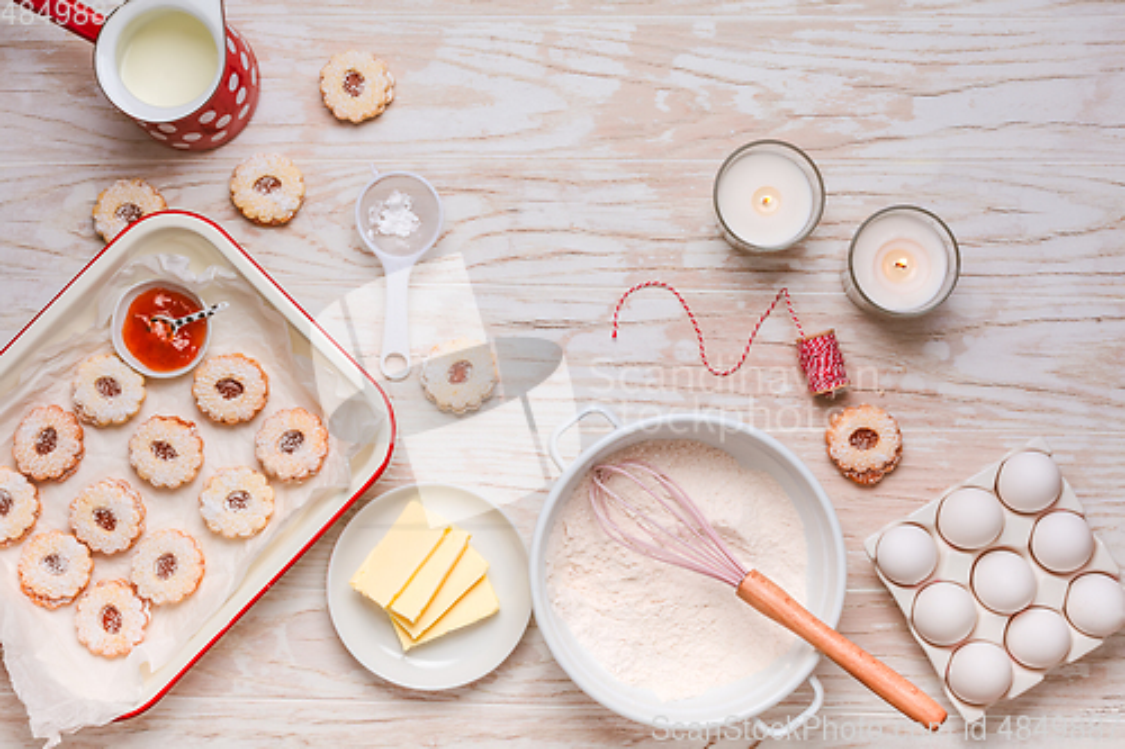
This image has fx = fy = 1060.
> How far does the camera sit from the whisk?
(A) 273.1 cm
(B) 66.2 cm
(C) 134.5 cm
B
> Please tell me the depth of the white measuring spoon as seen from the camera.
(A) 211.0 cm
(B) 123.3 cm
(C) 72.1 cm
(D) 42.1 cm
C
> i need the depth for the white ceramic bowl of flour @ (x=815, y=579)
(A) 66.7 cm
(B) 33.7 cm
A
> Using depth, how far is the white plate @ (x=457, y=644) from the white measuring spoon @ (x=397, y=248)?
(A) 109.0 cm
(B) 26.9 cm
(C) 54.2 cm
B
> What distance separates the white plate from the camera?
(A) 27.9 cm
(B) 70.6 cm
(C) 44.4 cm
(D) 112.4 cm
B
